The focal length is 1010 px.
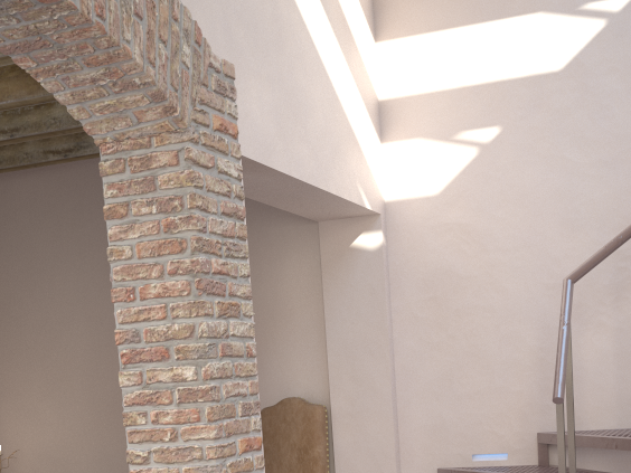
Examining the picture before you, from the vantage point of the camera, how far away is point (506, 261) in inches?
228

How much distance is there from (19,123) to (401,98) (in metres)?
2.09

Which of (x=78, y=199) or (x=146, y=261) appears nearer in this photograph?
(x=146, y=261)

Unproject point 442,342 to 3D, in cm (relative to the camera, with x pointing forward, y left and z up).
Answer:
(589, -73, -60)

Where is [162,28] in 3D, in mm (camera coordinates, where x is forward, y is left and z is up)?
(3875, 526, 691)

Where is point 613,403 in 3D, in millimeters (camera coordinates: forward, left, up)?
(5478, -1635, -883)

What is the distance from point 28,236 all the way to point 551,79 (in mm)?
3484

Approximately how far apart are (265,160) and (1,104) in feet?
4.71

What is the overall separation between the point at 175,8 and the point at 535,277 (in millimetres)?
2639

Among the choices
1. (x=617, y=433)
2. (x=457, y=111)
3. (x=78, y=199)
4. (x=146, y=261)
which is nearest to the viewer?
(x=146, y=261)

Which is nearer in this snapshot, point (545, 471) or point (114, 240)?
point (114, 240)

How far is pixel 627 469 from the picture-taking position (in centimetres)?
541

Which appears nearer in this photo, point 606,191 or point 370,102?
point 606,191

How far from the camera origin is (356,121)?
5778mm

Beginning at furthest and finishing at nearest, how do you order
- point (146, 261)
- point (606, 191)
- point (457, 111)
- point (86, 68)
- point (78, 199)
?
1. point (78, 199)
2. point (457, 111)
3. point (606, 191)
4. point (146, 261)
5. point (86, 68)

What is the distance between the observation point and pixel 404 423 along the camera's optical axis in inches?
233

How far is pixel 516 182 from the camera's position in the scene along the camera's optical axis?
230 inches

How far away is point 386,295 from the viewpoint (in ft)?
19.6

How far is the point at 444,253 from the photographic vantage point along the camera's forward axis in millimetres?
5942

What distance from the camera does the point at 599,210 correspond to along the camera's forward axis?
564 cm

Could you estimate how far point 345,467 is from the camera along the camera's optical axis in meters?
5.93

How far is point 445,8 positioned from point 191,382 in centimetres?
309

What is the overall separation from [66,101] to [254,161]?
884mm
